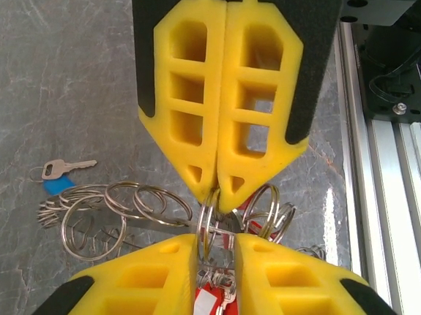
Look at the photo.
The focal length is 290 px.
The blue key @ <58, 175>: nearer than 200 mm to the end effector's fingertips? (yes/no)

No.

